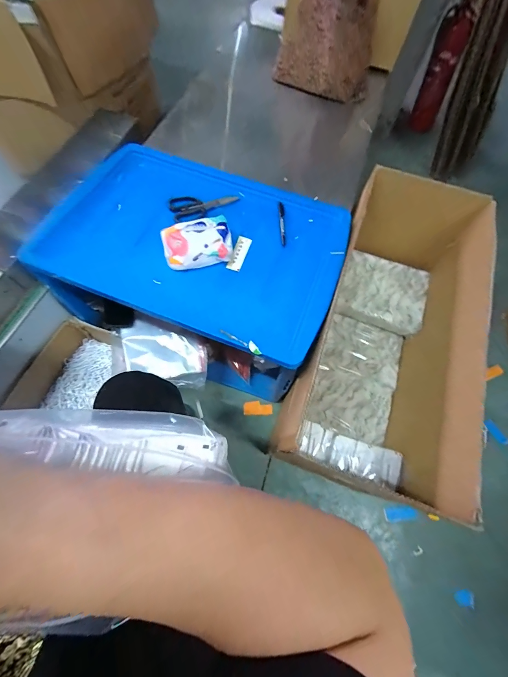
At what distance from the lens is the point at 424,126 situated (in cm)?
168.2

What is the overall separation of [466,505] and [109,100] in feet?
5.047

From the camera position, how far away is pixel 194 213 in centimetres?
68.9

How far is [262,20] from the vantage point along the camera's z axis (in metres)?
1.375

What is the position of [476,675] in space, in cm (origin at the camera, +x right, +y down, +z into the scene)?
(55.5, 84.1, 70.9)

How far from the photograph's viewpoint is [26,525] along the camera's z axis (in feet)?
0.421

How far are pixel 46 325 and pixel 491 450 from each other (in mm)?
1418

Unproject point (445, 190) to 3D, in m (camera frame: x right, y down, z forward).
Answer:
(0.506, -0.391, 0.752)

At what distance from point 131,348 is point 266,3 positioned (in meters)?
1.779

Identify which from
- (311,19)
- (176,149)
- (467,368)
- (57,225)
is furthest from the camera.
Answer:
(176,149)

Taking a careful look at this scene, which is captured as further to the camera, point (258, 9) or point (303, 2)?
point (258, 9)

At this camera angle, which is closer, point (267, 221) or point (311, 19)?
point (267, 221)

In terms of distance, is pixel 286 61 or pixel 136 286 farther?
pixel 286 61

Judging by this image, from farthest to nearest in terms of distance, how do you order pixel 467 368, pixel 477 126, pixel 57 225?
pixel 477 126
pixel 57 225
pixel 467 368

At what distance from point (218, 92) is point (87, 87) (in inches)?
18.65

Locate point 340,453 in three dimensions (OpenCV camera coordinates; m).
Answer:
(0.204, 0.272, 0.670)

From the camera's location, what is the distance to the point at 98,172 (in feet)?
2.271

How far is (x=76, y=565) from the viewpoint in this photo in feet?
0.420

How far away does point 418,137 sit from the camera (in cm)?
173.0

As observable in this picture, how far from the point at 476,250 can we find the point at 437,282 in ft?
0.460

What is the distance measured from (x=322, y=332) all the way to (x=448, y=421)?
0.965ft

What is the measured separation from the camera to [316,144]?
45.53 inches

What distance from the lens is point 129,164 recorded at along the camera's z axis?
27.99 inches
